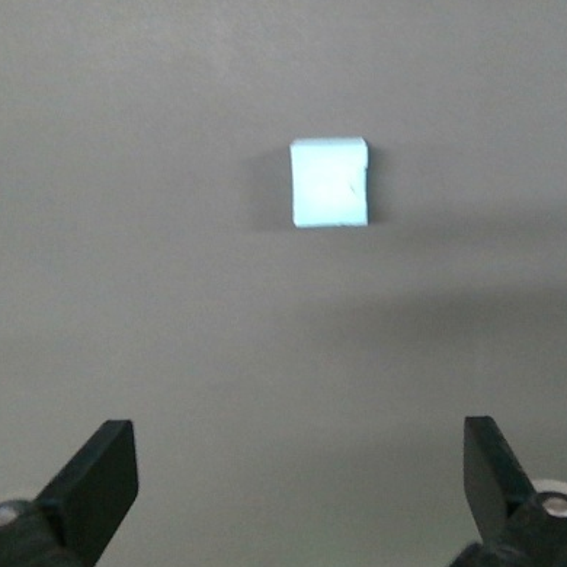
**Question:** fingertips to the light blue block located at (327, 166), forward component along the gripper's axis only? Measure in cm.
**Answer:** Roughly 27.6 cm.

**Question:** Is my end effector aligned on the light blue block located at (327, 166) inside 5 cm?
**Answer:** no

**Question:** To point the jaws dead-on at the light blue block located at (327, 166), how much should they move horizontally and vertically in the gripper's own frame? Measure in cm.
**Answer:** Right: 0.2 cm, up: 9.6 cm.

